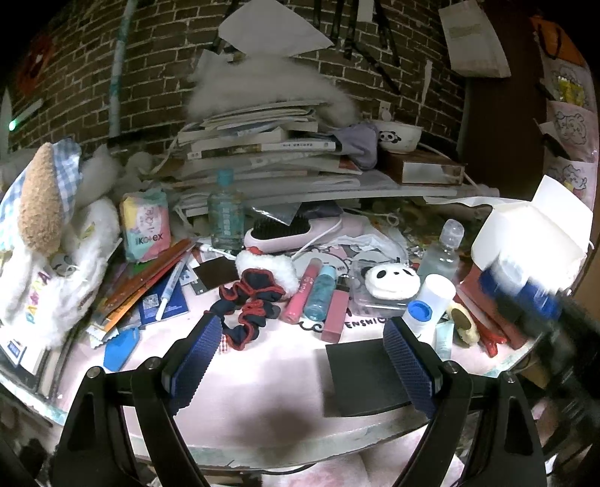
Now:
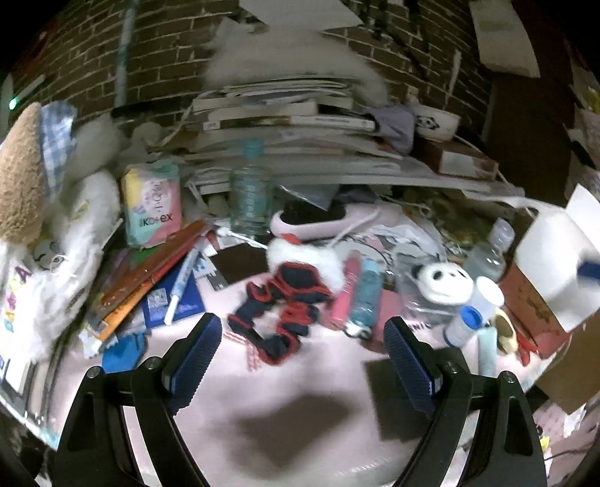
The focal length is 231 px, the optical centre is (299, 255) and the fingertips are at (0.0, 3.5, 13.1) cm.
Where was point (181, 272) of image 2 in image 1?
[170, 280]
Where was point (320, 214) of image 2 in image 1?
[285, 229]
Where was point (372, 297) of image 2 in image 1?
[325, 296]
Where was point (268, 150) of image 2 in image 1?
[241, 176]
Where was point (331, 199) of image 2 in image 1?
[294, 216]
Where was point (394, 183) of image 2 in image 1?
[355, 197]
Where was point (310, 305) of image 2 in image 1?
[269, 302]
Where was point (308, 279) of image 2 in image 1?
[265, 281]
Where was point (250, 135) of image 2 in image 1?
[226, 163]
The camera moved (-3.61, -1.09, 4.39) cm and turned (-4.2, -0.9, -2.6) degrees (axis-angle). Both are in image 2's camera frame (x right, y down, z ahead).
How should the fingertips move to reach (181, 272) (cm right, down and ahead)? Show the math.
Same point in image 1: (170, 280)
Lens distortion: too large to triangulate
Estimated depth ≈ 19.6 cm
Right of the camera ≈ -11.0 cm
Down from the camera ≈ 1.6 cm
From the fingertips = (right, down, depth) - fingertips = (-11.0, 1.6, 19.6) - (0.0, 3.5, 13.1) = (-11.0, -1.9, 6.5) cm
If I closed now, would that point be between the fingertips? no
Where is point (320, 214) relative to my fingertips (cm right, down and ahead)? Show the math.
Same point in image 1: (285, 229)
Lens distortion: small
Corrected for the turn = (285, 229) rotated by (4.2, 0.9, 2.6) degrees = (290, 211)
Disparity in x = 290 - 320 = -30 px
Pixels from centre = 290 - 299 = -9 px
Depth = (focal length · move right - pixels from centre · move ahead) / disparity = (231 · (-3.61) - (-9) · 4.39) / (-30) = (-833.91 - (-39.51)) / (-30) = -794.4 / (-30) = 26.5 cm
Right of the camera = (x - centre x) · depth / focal length = (320 - 299) · 26.5 / 231 = 2.4 cm
Down from the camera = (y - centre y) · depth / focal length = (214 - 255) · 26.5 / 231 = -4.7 cm
From the fingertips = (right, down, depth) - fingertips = (2.4, -4.7, 26.5) - (0.0, 3.5, 13.1) = (2.4, -8.2, 13.4) cm
If I closed now, would that point be between the fingertips? no
